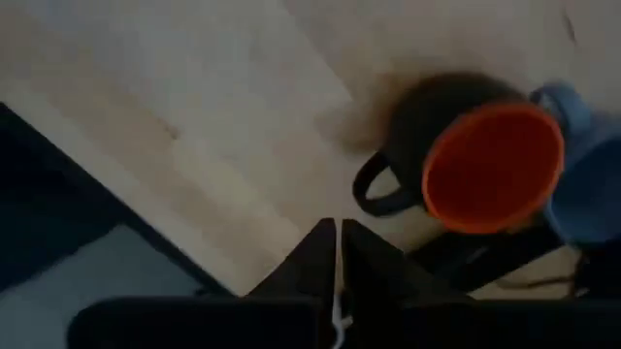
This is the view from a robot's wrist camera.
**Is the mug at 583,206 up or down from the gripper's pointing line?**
Down.

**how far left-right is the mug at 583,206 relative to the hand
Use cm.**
Right 21.8 centimetres.

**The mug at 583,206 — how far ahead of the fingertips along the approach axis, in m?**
0.140 metres.

